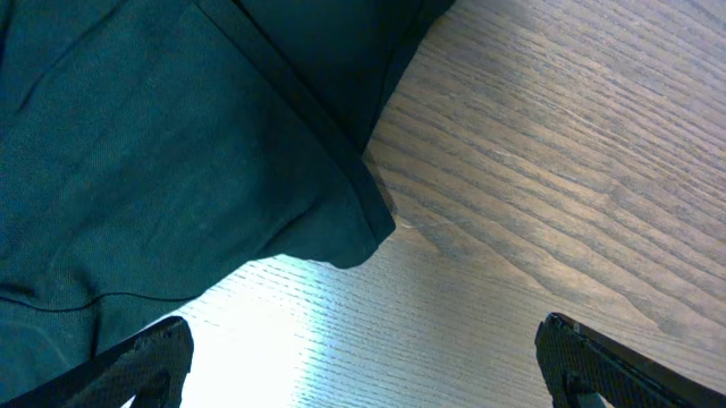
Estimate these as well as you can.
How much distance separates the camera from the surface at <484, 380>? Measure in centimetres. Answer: About 23.0 centimetres from the camera.
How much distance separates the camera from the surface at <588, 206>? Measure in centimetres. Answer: I'd say 22.9 centimetres.
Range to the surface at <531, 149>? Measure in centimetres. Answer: I'd say 22.1 centimetres.
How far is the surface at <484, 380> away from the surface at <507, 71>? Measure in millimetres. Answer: ~189 millimetres
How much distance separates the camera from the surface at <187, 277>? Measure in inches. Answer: 7.5 inches from the camera.
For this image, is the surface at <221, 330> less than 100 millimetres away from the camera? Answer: no
